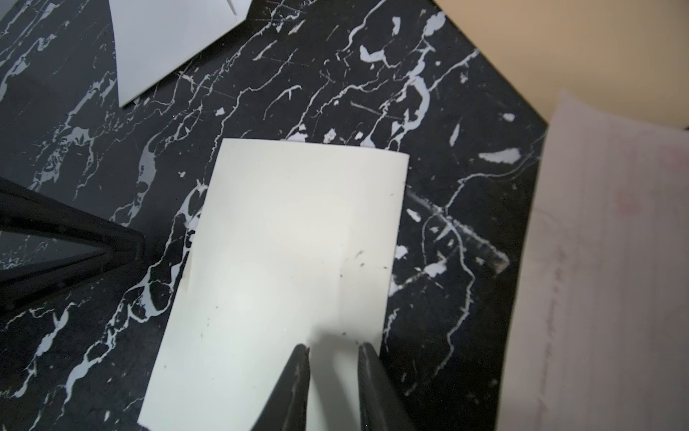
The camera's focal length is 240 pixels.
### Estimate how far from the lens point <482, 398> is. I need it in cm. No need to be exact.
9 centimeters

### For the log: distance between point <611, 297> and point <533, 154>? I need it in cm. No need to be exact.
5 centimeters

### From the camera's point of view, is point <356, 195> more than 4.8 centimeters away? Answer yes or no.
yes

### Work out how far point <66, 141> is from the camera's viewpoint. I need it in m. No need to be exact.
0.18 meters

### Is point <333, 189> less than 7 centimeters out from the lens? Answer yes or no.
no

